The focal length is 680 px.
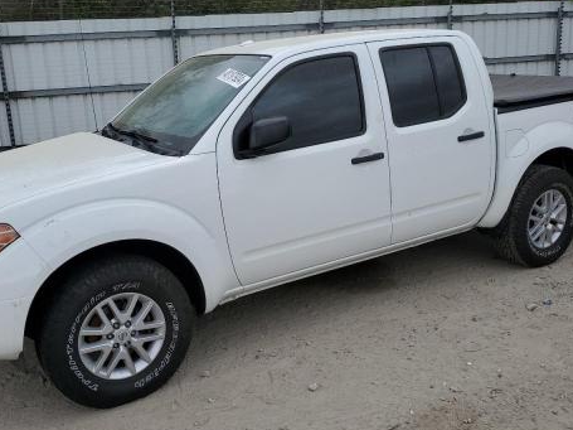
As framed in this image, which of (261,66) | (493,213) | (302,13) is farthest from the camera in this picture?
(302,13)

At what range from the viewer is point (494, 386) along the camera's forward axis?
361 centimetres

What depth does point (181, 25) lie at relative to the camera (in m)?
11.3

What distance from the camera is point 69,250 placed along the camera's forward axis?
3.26m

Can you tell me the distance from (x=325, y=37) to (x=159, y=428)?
260 cm

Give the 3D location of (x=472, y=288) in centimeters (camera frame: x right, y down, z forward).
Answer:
(135, 53, 494)

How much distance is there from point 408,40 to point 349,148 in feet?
3.08

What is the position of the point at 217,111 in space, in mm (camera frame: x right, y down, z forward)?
(-391, -582, 3804)

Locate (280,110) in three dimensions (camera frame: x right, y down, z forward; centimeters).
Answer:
(-4, -61, 392)

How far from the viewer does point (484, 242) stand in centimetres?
589

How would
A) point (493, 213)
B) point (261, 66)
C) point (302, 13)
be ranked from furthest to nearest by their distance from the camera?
1. point (302, 13)
2. point (493, 213)
3. point (261, 66)

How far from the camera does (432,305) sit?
184 inches

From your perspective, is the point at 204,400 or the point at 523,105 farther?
the point at 523,105

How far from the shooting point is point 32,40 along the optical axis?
10.5m

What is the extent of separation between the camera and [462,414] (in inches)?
133

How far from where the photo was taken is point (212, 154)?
3.65m

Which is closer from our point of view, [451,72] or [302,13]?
[451,72]

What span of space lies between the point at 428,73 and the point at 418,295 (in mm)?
1555

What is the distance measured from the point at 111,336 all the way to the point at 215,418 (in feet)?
2.23

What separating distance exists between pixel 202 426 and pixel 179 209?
1.11 meters

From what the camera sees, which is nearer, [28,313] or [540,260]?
[28,313]

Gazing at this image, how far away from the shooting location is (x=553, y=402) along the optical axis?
343 cm

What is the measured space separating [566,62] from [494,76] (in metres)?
8.85
